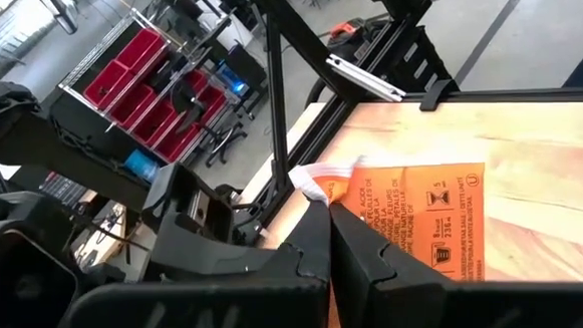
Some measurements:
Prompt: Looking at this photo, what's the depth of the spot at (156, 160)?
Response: Approx. 13 feet

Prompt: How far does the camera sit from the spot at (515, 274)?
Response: Approx. 1 foot

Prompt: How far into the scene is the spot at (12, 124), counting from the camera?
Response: Approx. 1 foot

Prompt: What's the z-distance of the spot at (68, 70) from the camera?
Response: Approx. 12 feet

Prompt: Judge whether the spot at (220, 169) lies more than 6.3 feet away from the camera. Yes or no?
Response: Yes

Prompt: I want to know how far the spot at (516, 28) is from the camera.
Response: Approx. 6 feet

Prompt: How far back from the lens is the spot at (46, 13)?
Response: Approx. 12 feet

